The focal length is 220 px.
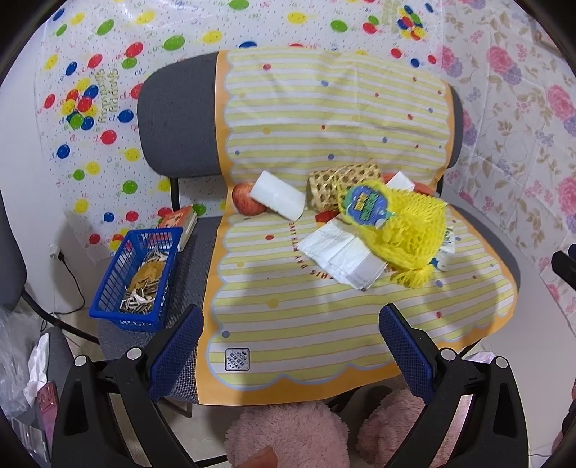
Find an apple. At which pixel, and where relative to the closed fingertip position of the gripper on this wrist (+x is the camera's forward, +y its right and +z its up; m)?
[245,202], offset (0.295, -0.088, 0.120)

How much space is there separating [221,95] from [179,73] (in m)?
0.119

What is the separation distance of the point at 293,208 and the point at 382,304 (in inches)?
9.03

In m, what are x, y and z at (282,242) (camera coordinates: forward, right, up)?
(0.377, -0.013, 0.006)

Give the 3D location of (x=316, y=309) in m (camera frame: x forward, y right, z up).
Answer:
(0.272, 0.033, -0.081)

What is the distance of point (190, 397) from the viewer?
7.57 inches

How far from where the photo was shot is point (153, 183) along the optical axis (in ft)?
1.732

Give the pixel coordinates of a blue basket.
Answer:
(137, 277)

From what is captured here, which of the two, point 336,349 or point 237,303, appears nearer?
point 336,349

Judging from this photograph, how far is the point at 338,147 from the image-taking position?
0.426 meters

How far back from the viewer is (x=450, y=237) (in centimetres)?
32.9

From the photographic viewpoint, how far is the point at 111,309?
0.219m

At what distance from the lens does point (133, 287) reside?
268 millimetres

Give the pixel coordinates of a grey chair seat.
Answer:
[500,252]

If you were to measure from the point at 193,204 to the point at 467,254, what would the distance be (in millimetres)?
720

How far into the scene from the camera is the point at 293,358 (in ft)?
0.744

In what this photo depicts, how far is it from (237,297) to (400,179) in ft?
1.319

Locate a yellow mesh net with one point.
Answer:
(407, 230)

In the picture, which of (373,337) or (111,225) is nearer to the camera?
(373,337)

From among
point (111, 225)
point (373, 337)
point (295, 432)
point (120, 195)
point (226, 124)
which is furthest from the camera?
point (111, 225)

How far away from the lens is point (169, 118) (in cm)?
35.0

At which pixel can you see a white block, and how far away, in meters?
(277, 196), 0.393 meters

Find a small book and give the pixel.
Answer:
(182, 223)
